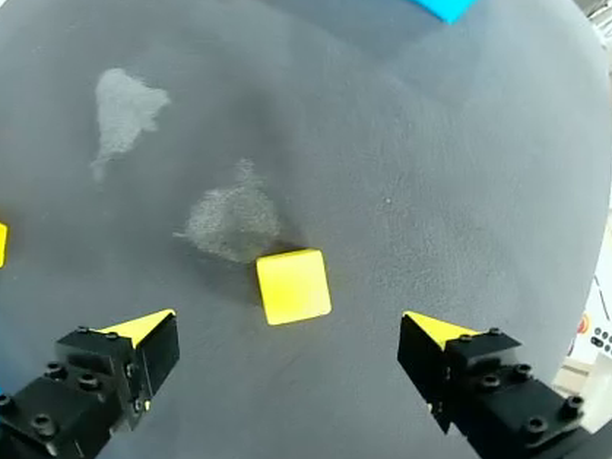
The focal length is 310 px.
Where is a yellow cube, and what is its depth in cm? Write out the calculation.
Location: (294, 285)
Opposite edges: (262, 292), (327, 280)
Apparent span = √((327 - 262)² + (292 - 280)²) = 66 px
Actual span ≈ 2.9 cm
Distance from the camera = focal length · actual span / apparent span = 310 · 2.9 / 66 = 13.6 cm
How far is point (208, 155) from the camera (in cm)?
16.9
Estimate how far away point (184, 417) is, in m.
0.15
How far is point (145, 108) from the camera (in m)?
0.17
